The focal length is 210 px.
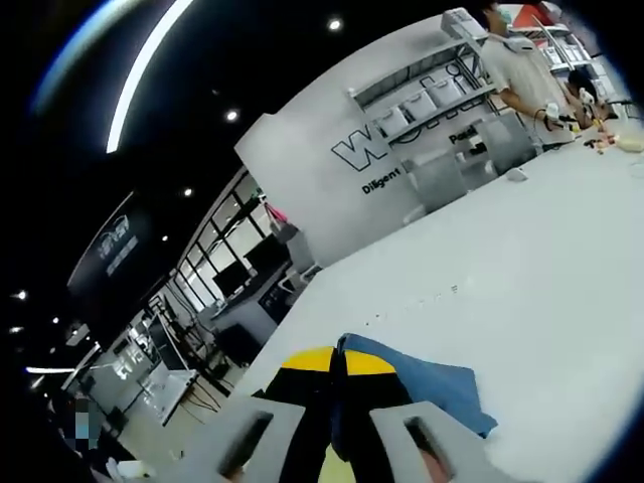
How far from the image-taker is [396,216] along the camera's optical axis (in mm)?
2572

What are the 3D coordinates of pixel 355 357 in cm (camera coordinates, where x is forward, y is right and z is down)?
(9.6, 1.0, 5.3)

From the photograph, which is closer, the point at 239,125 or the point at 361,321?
the point at 361,321

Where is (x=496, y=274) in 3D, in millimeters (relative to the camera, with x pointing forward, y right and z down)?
(344, 333, 46)

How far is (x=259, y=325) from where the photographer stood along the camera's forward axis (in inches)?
88.97

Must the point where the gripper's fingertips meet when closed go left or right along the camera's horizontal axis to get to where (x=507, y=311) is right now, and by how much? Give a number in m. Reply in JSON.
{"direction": "right", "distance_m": 0.277}

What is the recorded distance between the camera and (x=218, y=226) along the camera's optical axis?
418.5cm

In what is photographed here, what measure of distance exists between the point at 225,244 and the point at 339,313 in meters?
4.402

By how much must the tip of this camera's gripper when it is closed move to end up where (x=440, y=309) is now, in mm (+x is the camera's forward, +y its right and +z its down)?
(258, 204, 62)

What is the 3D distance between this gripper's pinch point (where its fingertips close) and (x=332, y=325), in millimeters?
506

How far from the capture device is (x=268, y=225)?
381.4cm

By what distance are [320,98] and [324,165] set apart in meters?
0.942

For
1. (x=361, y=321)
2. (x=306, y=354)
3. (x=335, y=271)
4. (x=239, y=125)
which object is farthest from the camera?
(x=239, y=125)

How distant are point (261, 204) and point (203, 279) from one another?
115.64 inches

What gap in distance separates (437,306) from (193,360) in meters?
0.918

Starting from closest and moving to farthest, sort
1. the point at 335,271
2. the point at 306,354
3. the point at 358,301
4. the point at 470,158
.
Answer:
1. the point at 306,354
2. the point at 358,301
3. the point at 335,271
4. the point at 470,158

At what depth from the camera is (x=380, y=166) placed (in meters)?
2.401

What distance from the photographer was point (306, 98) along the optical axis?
2236mm

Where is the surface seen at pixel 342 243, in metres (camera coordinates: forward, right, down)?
(2.899, 0.107, -0.123)

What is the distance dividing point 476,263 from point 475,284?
0.251 feet

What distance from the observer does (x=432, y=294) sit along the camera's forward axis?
1.460ft

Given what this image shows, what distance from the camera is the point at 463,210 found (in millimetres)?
705

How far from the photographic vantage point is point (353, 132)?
2313mm

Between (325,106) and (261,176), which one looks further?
(261,176)

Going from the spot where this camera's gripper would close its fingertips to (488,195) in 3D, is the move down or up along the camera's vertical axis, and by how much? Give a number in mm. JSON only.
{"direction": "up", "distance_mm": 276}

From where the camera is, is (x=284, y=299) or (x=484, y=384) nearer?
(x=484, y=384)

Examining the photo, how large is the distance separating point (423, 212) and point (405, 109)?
1035 mm
